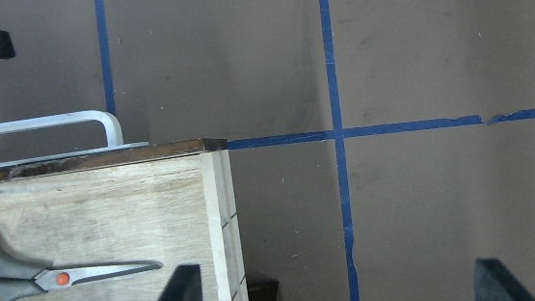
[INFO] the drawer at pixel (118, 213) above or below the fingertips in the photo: above
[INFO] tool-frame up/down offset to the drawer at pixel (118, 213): down by 52 mm
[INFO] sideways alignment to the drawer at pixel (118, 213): left by 168 mm
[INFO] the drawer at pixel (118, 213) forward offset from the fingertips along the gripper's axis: 208 mm
